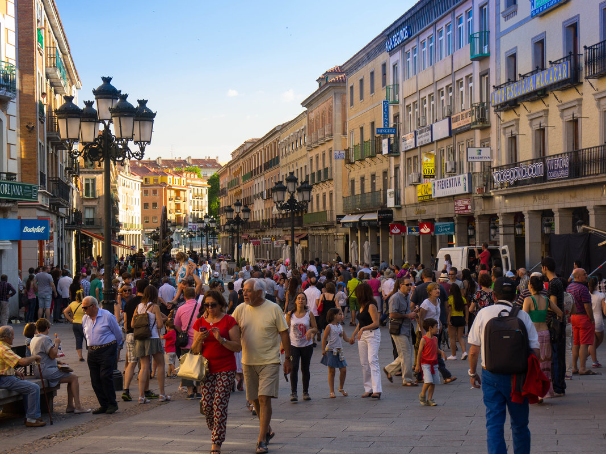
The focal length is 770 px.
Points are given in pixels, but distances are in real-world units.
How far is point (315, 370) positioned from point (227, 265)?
33.4 m

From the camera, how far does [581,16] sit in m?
26.0

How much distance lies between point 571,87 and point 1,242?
19.4m

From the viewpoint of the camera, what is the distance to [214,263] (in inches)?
2226

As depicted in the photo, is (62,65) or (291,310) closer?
(291,310)

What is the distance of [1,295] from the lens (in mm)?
22091

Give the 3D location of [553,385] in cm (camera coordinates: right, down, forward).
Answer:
(341, 216, 1055)

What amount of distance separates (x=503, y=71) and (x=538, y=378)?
2690 centimetres

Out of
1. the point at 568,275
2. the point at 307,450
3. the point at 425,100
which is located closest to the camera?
the point at 307,450

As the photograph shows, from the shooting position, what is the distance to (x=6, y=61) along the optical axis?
26.9 metres

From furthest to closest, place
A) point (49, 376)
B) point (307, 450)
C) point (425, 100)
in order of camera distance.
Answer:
point (425, 100) > point (49, 376) > point (307, 450)

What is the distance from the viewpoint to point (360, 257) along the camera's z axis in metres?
51.6

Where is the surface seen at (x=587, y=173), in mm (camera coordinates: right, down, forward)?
(9236, -1750, 25145)

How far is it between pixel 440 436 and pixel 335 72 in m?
54.9

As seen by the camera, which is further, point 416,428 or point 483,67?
point 483,67

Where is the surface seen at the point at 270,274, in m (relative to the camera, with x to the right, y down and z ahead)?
(-0.90, 1.31, 21.47)

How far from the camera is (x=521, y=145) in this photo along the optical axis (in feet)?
99.4

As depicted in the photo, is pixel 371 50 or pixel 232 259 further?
pixel 232 259

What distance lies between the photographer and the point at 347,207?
172 ft

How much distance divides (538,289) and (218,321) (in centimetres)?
430

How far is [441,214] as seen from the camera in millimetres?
37421

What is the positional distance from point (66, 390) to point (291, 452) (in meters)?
6.49

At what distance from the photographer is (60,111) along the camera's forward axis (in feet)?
46.7
